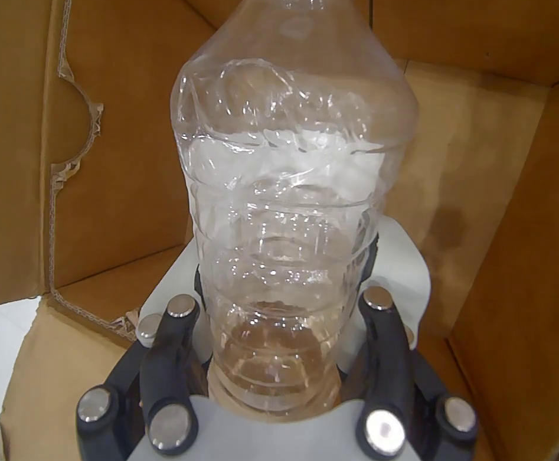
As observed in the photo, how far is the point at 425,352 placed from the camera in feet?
0.75

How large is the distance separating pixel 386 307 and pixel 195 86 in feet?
0.27

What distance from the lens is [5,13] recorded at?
0.12 m

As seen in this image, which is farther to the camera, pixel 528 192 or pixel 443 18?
pixel 528 192

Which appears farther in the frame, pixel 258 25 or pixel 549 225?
pixel 549 225

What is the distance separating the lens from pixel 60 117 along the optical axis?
0.526 ft

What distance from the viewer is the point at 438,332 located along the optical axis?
257mm

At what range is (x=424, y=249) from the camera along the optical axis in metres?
0.25

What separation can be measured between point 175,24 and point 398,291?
9.47 inches

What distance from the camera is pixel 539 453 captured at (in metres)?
0.11

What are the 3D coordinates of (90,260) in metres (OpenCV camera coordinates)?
(-0.140, 0.022, 0.204)

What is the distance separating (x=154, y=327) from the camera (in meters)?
0.09

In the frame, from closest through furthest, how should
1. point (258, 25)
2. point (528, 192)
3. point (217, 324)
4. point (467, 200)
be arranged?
point (258, 25) → point (217, 324) → point (528, 192) → point (467, 200)

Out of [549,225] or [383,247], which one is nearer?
[383,247]

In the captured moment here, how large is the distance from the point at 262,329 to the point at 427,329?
231 mm

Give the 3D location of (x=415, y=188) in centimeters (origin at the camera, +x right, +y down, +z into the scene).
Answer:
(11.7, -3.7, 24.5)

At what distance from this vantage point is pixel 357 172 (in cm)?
7.4

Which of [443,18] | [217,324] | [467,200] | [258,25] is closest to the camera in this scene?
[258,25]

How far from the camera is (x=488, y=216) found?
0.756 ft

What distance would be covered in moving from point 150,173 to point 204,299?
17.3cm

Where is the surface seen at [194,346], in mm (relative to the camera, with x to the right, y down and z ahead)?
(-26, 34, 82)

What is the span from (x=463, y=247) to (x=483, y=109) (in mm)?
115

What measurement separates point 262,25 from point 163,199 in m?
0.21
